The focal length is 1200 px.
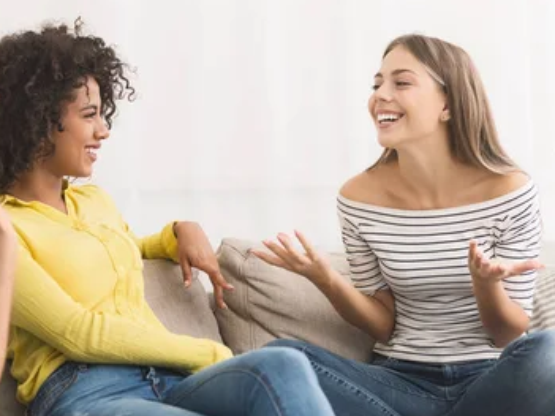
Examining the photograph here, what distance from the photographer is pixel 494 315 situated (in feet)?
7.86

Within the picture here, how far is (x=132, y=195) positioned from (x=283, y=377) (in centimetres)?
152

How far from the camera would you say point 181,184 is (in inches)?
131

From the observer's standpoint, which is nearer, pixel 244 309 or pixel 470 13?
pixel 244 309

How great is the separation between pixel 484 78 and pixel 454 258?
1175 mm

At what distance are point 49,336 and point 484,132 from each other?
1072 mm

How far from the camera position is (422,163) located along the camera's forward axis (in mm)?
2564

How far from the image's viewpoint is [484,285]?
7.67ft

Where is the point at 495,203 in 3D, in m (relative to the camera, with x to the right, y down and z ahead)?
(0.45, -0.01, 2.48)

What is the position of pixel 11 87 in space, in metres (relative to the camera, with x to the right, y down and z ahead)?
(-0.50, -0.23, 2.27)

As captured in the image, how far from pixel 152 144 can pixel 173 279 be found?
84cm

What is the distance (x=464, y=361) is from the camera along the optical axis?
2.44 metres

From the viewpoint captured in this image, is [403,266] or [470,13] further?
[470,13]

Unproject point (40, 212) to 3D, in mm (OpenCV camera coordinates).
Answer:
(-437, 9, 2200)

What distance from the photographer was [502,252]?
2.49m

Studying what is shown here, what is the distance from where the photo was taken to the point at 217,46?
336cm

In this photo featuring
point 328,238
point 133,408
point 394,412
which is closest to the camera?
point 133,408

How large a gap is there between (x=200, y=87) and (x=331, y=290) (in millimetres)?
1048

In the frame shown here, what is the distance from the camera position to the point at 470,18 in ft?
11.5

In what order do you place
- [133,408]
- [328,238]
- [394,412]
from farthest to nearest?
[328,238], [394,412], [133,408]

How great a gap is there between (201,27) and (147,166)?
0.42 meters

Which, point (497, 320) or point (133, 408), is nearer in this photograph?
point (133, 408)

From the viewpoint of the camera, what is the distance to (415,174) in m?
2.58
